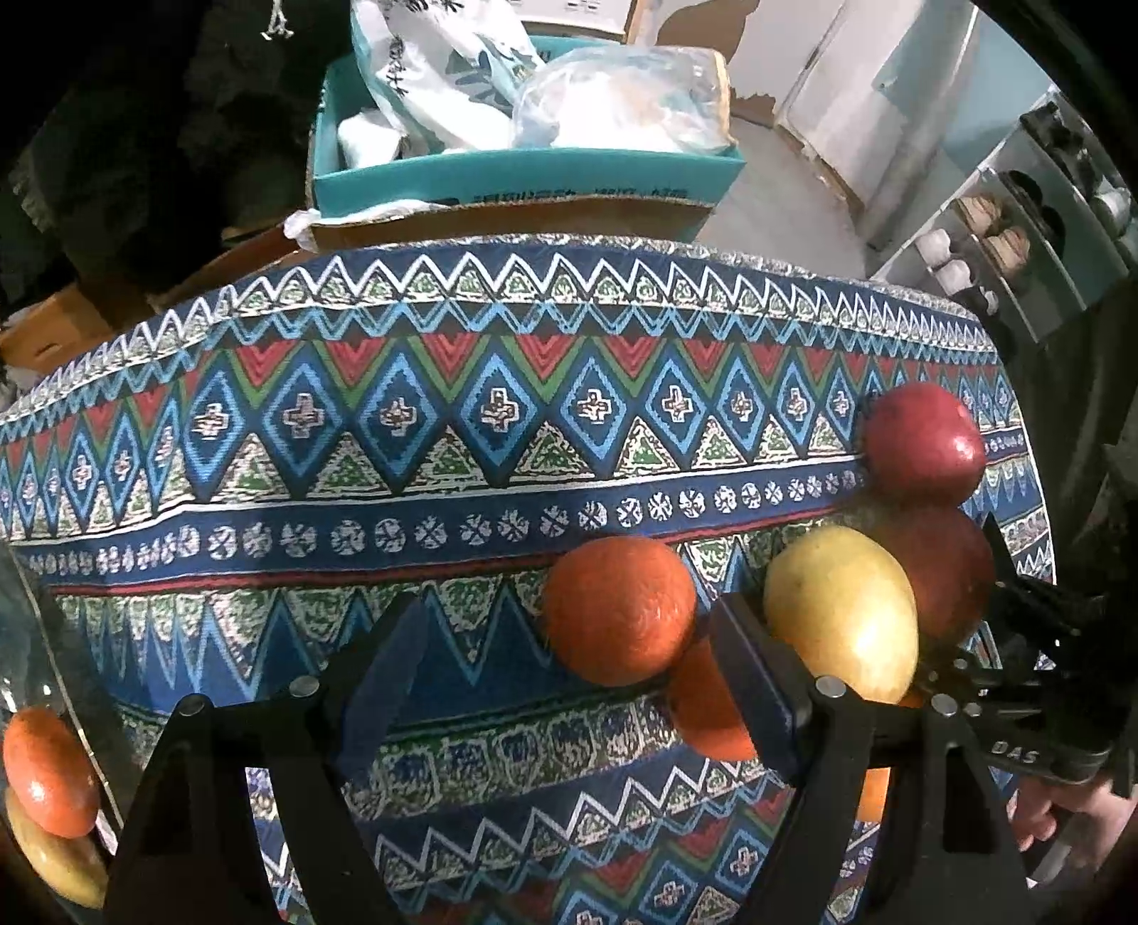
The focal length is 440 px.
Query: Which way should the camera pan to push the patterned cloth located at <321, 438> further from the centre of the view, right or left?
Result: right
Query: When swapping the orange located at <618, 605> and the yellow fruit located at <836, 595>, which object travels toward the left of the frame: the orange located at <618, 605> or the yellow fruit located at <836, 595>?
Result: the yellow fruit
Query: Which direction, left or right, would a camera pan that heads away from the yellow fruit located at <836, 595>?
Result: left
